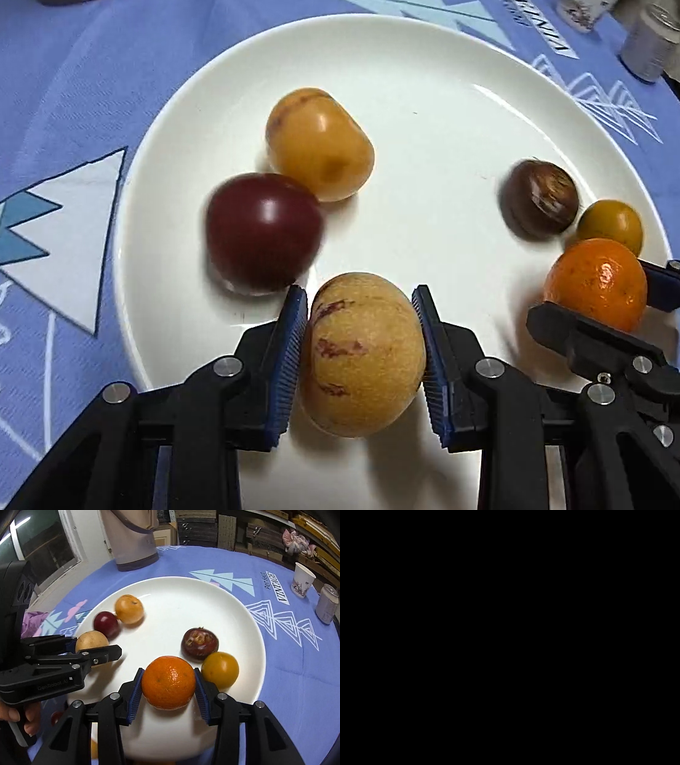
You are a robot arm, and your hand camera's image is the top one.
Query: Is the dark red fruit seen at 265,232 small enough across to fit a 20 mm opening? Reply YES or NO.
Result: NO
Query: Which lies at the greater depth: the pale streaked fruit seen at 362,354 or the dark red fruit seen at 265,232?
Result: The dark red fruit
